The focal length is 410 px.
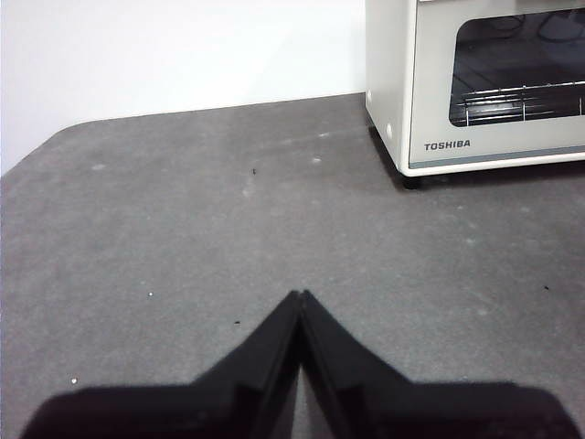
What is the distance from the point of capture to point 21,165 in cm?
57.3

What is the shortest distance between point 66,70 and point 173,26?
0.188 meters

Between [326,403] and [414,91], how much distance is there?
0.318m

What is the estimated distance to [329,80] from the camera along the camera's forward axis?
0.693 m

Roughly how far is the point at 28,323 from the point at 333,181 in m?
0.301

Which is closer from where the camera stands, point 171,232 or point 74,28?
point 171,232

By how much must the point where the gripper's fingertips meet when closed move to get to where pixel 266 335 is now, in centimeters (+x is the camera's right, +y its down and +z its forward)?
(-0.9, -0.2, -2.4)

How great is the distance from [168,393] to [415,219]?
344 mm

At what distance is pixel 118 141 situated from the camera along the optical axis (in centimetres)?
61.6

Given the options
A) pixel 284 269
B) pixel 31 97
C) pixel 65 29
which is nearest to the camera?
pixel 284 269

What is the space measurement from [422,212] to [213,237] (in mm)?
195

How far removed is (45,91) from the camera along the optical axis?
676mm

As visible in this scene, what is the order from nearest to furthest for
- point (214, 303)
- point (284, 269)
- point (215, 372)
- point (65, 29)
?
point (215, 372) → point (214, 303) → point (284, 269) → point (65, 29)

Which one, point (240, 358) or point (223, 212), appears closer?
point (240, 358)

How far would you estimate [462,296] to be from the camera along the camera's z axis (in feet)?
0.955

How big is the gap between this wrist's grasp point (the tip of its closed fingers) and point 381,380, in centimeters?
4.7

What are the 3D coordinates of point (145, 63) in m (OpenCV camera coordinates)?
(-0.244, -0.249, 0.663)

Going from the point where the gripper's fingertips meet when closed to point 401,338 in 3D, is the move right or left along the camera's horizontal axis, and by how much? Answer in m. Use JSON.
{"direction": "right", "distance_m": 0.064}

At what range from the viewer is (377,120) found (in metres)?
0.490

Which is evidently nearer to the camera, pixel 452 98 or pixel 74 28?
pixel 452 98

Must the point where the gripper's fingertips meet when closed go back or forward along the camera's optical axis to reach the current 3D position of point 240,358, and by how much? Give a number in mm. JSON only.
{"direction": "back", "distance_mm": 35}

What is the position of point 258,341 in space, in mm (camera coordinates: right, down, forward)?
(-9, 28, 96)

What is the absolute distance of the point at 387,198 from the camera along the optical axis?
0.412 m

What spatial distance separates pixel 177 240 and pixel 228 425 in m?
0.347

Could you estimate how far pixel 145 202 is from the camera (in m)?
0.448

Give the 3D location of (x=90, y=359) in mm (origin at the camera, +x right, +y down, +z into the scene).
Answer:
(-137, 92, 274)

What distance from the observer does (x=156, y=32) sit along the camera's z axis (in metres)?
0.641
